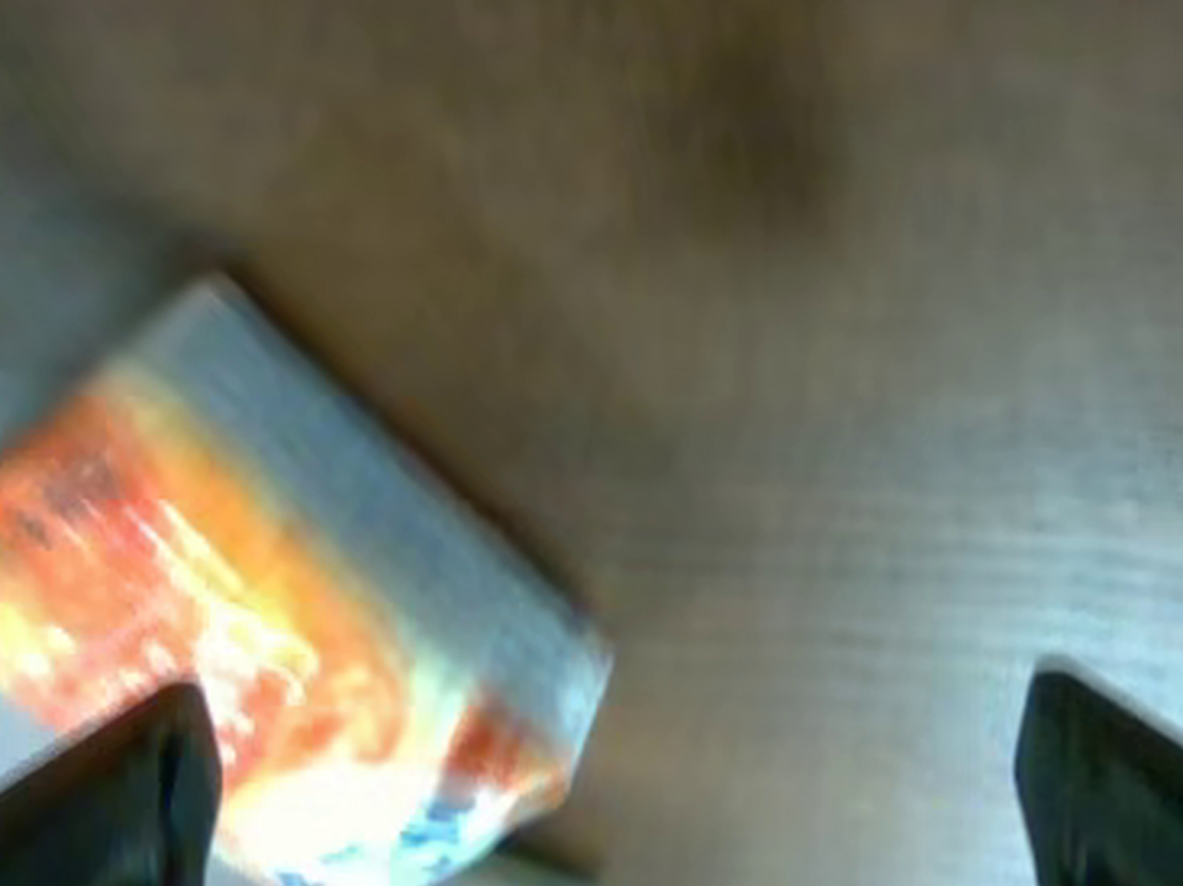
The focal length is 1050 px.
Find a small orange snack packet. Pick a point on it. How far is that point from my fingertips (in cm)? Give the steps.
Where the fingertips would meet: at (613, 730), depth ≈ 9.5 cm
Small orange snack packet: at (204, 536), depth ≈ 13.7 cm
Forward = object depth − fingertip depth = 13.7 − 9.5 = 4.2 cm
Right of the fingertips ≈ -5.4 cm
Down from the fingertips ≈ -1.1 cm
Total distance = √(forward² + right² + down²) = √(4.2² + (-5.4)² + (-1.1)²) = 6.9 cm
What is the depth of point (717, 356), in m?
0.127
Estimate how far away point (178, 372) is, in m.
0.133
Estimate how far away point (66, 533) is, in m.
0.141
